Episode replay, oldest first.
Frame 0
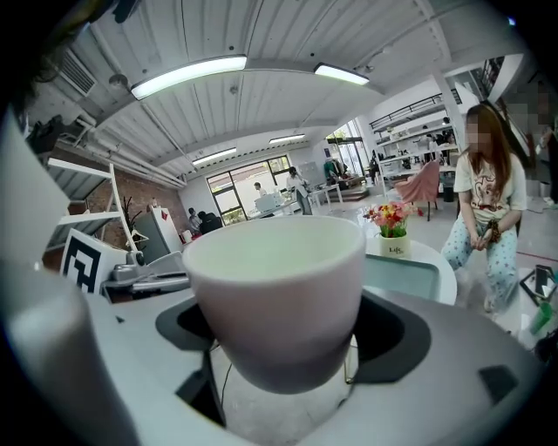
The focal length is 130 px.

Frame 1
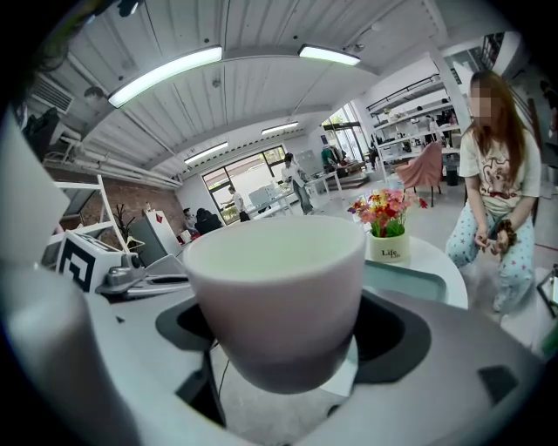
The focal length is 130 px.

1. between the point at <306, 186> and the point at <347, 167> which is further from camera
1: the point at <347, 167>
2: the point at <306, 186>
1: the point at <347, 167>
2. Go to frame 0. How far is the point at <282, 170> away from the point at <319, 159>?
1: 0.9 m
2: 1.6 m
2: 1.6 m
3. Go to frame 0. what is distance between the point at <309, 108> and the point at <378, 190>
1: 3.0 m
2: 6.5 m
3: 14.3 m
1: 3.0 m
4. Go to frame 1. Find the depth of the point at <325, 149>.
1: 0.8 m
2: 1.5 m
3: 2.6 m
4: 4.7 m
4: 4.7 m
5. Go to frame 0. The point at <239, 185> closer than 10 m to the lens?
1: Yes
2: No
1: Yes
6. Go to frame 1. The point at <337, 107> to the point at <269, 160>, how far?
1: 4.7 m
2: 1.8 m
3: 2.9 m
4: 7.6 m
3: 2.9 m
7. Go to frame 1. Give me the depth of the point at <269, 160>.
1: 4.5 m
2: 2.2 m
1: 4.5 m
